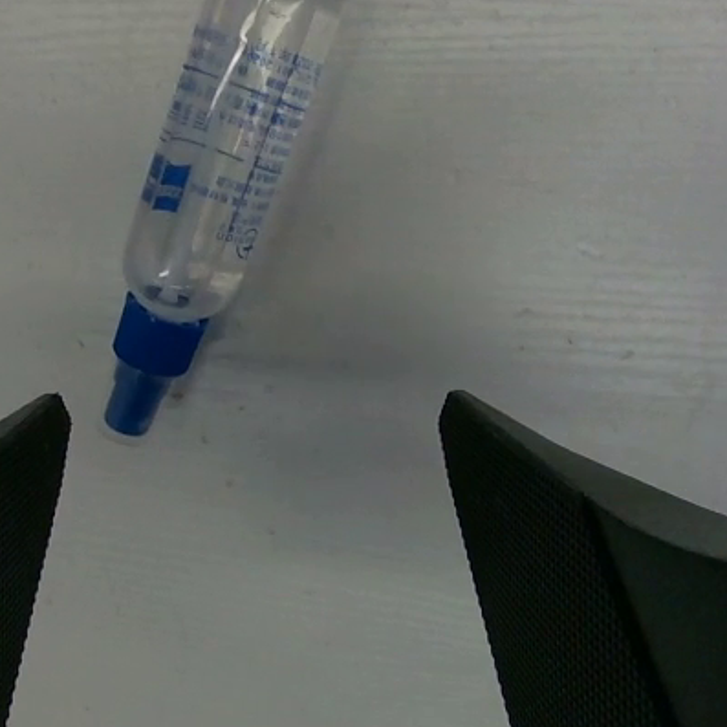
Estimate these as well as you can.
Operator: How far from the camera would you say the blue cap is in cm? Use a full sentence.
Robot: In this image, the depth of the blue cap is roughly 18.8cm.
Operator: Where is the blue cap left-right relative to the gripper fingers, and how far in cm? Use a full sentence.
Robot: Measured left/right from the fingertips, the blue cap sits 2.5cm to the left.
